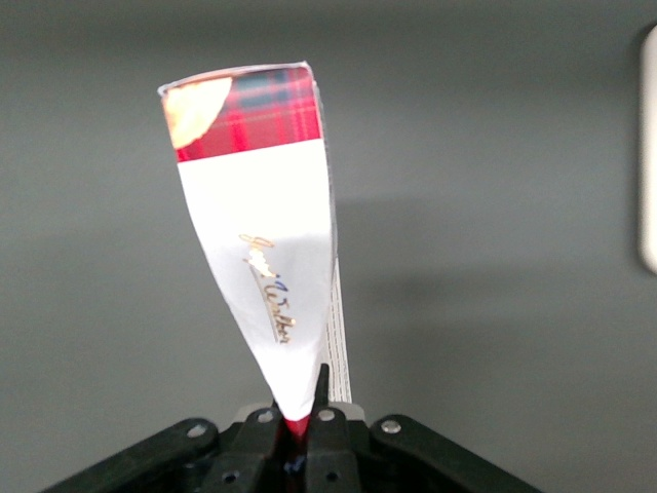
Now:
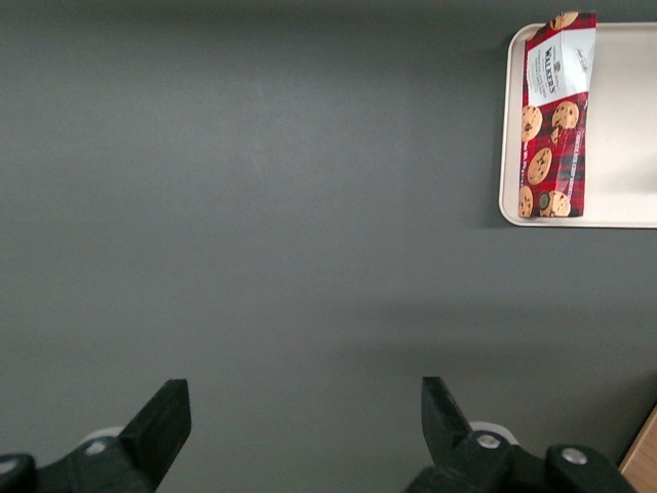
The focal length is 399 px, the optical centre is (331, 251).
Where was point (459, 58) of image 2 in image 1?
[577, 67]
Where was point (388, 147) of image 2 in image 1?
[491, 190]
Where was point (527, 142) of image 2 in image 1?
out of view
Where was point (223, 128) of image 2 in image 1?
hidden
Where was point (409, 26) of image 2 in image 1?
[509, 30]
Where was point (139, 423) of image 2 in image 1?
on the gripper
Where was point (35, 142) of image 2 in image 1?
[12, 220]
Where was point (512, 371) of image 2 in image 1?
out of view
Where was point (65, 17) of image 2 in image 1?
[43, 51]
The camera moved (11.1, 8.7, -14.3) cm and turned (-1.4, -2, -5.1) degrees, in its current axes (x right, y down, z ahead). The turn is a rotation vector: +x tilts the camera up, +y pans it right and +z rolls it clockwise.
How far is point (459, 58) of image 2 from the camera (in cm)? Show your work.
Match in image 1: (577, 67)
Lens distortion: small
Without the rotation = (577, 67) rotated by (1.4, 2, 5.1) degrees = (616, 75)
Disparity in x = 616 - 459 = 157 px
Pixels from centre = 616 - 331 = 285 px
Depth = (focal length × move right - pixels from centre × move ahead) / disparity = (399 × 11.1 - 285 × (-14.3)) / 157 = (4428.9 - (-4075.5)) / 157 = 8504.4 / 157 = 54.2 cm
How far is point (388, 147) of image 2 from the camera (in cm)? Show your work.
Match in image 1: (491, 190)
Lens distortion: small
Without the rotation = (491, 190) rotated by (1.4, 2, 5.1) degrees = (513, 194)
Disparity in x = 513 - 388 = 125 px
Pixels from centre = 513 - 331 = 182 px
Depth = (focal length × move right - pixels from centre × move ahead) / disparity = (399 × 11.1 - 182 × (-14.3)) / 125 = (4428.9 - (-2602.6)) / 125 = 7031.5 / 125 = 56.3 cm
